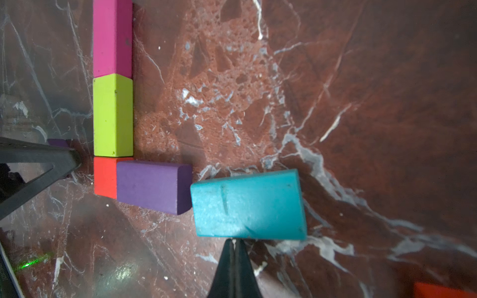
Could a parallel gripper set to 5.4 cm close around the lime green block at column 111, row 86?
yes
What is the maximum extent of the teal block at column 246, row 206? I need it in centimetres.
It measures roughly 6.0 cm.
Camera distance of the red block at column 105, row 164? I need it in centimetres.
Around 13.3 cm.
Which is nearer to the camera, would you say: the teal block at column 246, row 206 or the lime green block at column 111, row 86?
The teal block, I think.
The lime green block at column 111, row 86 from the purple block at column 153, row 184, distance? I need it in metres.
Close to 0.079 m.
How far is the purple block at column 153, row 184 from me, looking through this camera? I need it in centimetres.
Close to 11.2 cm.
